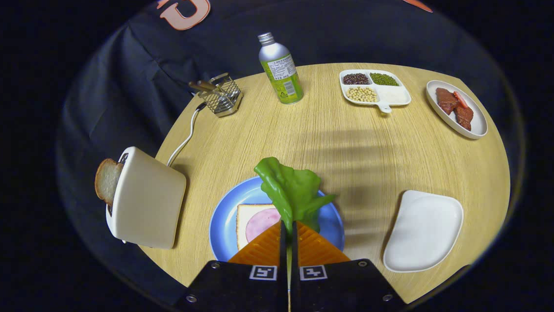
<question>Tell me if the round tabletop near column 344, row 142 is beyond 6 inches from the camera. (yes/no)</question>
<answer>yes</answer>
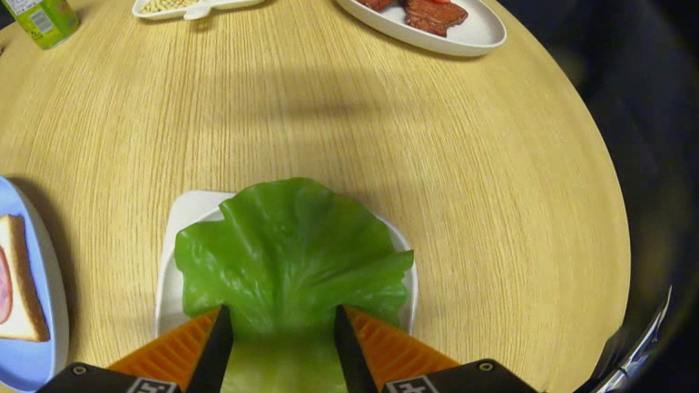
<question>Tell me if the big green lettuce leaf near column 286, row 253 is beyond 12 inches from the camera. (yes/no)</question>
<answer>no</answer>
